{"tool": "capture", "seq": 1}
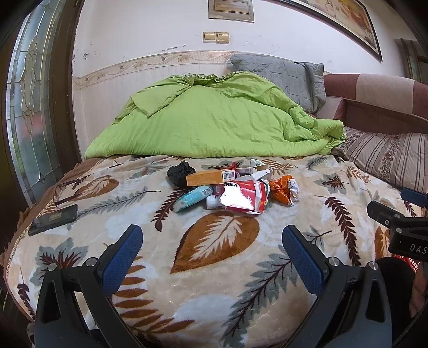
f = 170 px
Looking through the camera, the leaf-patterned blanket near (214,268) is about 7.8 inches away.
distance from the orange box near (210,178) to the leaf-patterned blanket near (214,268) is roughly 7.1 inches
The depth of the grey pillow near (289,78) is 32.3 inches.
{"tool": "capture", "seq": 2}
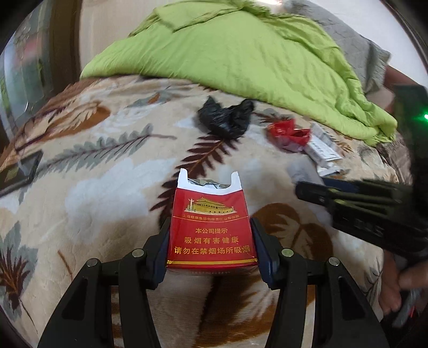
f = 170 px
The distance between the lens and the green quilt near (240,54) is 15.0 inches.
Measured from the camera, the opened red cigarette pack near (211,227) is 4.2 inches away.
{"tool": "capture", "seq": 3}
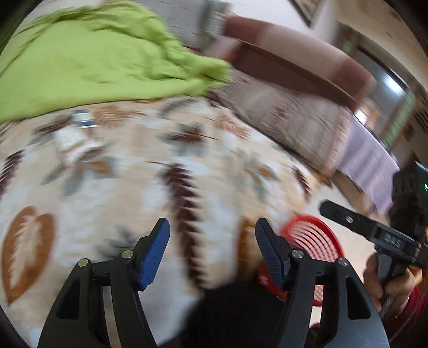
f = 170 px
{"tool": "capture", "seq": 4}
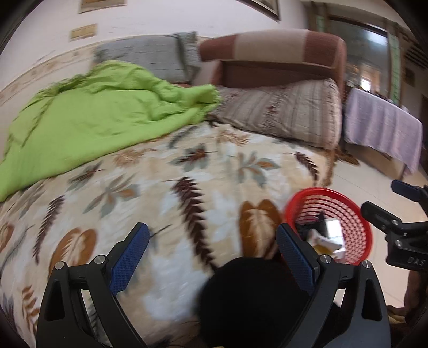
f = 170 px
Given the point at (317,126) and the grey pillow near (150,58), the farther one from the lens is the grey pillow near (150,58).
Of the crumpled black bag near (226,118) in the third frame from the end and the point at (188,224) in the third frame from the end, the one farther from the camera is the crumpled black bag near (226,118) in the third frame from the end.
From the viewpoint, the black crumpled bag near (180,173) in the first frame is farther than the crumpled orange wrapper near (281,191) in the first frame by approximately 2.5 inches.
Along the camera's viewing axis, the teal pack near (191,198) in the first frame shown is 11.8 inches out.
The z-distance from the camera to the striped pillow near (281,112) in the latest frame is 22.4 inches.
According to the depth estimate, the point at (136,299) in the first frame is 5.7 inches from the camera.
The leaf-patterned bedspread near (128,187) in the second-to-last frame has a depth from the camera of 9.0 inches.
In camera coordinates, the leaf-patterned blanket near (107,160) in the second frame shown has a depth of 6.6 inches.
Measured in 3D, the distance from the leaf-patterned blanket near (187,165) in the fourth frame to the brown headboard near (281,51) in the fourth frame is 27.5 inches.
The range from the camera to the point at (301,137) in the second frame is 8.9 inches.
